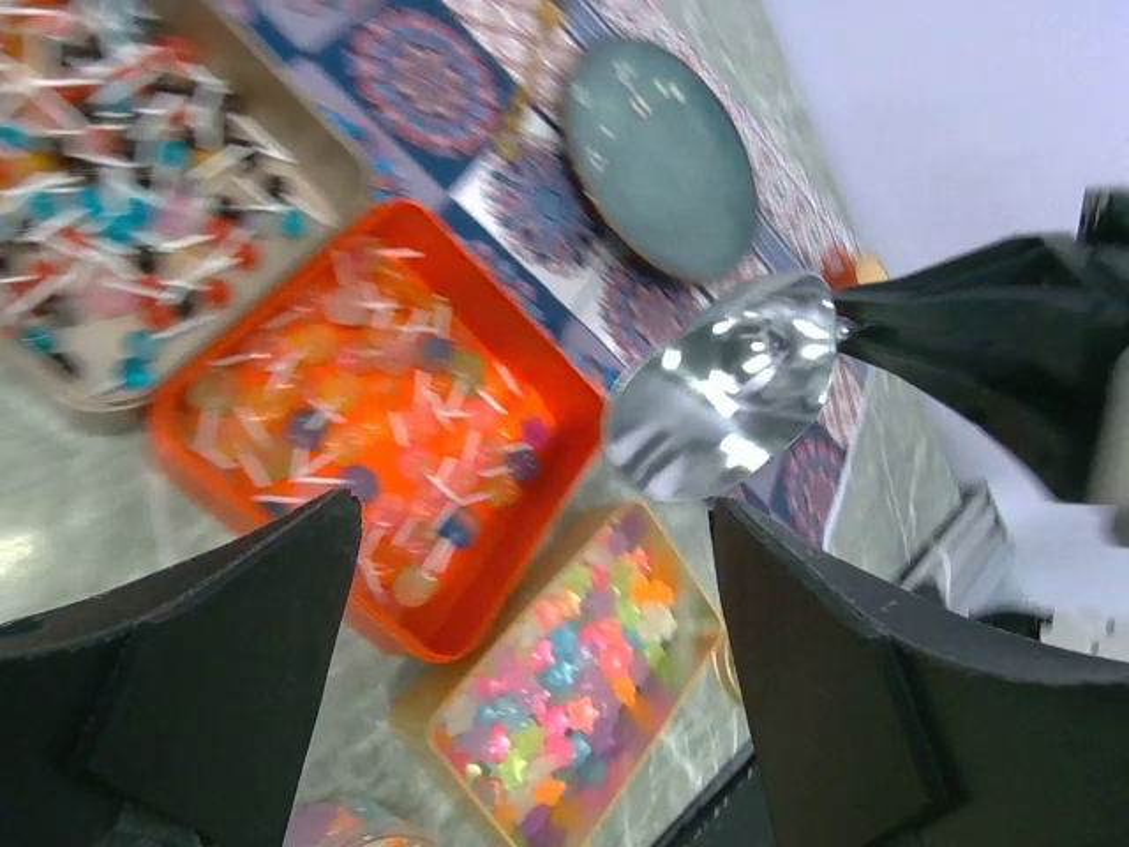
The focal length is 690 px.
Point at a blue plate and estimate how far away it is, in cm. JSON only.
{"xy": [657, 150], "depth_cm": 57.3}
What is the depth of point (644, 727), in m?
0.43
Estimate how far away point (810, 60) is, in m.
0.77
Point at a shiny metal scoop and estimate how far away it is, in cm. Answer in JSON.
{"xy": [727, 392], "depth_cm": 23.0}
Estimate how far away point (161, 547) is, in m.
0.32
